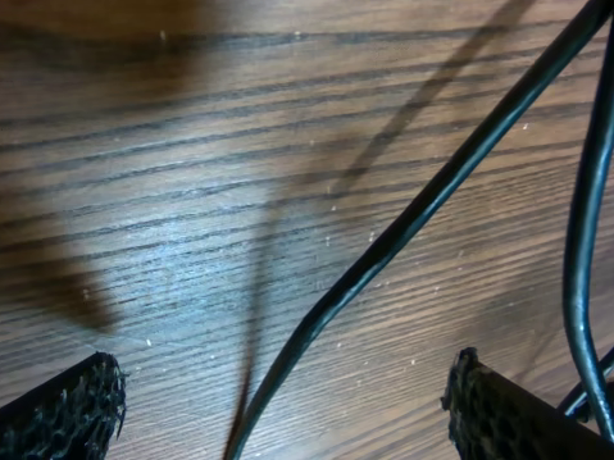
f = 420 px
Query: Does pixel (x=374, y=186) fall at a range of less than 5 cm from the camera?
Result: No
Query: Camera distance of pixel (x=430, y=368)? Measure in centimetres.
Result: 16.6 cm
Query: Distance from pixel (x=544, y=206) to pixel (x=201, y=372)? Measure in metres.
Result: 0.116 m
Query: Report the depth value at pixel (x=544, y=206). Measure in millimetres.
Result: 132 mm
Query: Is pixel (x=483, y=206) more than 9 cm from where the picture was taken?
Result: Yes
